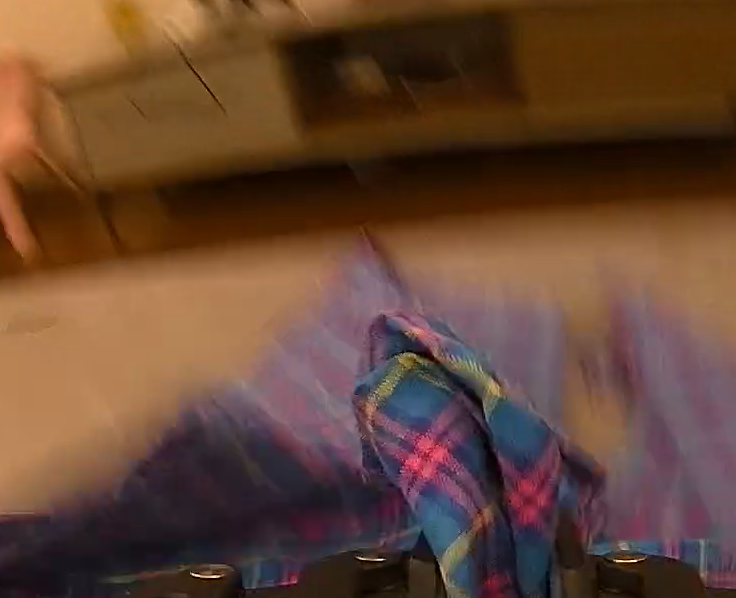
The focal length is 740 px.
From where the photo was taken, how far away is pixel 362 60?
166.1cm

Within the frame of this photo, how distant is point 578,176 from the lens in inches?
63.05

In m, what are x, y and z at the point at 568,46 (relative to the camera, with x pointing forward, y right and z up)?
(1.366, 0.375, 0.501)

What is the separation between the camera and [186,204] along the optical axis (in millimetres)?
1987

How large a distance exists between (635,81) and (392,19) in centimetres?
52.7

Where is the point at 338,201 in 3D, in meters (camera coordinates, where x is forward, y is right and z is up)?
(1.814, -0.075, 0.237)

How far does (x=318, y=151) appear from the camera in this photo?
1.637m

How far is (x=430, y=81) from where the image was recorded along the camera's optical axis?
166.0 centimetres

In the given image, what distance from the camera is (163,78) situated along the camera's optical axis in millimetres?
1628

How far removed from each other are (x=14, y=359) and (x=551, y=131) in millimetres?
1210

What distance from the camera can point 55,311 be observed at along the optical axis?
1.832 ft

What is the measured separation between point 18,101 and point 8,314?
1.893 meters

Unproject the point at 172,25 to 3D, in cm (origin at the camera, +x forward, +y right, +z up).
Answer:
(192.0, -56.2, 74.8)

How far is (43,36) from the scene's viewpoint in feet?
6.686

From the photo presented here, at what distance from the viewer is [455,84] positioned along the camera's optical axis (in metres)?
1.640
